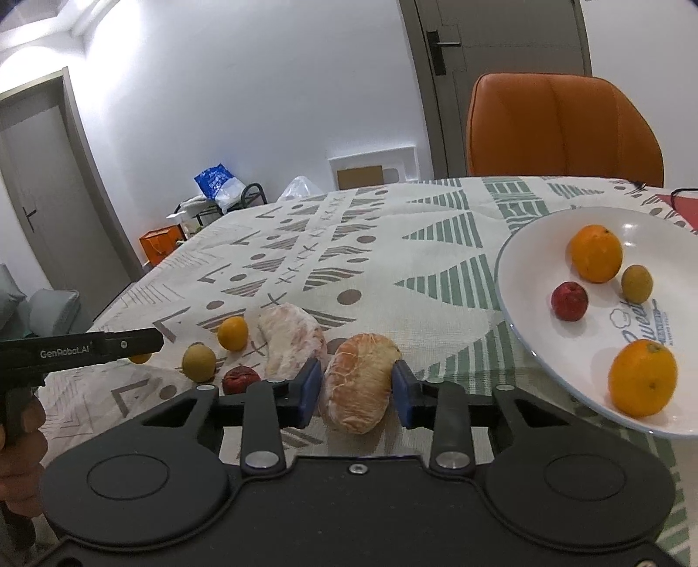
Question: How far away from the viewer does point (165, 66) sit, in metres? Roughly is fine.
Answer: Roughly 1.44 metres from the viewpoint.

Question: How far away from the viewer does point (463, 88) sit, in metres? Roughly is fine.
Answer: Roughly 1.27 metres from the viewpoint.

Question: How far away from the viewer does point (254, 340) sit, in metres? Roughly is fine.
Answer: Roughly 0.24 metres from the viewpoint.

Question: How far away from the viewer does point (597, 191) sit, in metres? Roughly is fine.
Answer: Roughly 0.31 metres from the viewpoint.

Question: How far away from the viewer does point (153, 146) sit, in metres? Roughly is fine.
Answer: Roughly 1.82 metres from the viewpoint.

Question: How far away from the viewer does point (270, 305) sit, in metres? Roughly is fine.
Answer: Roughly 0.26 metres from the viewpoint.

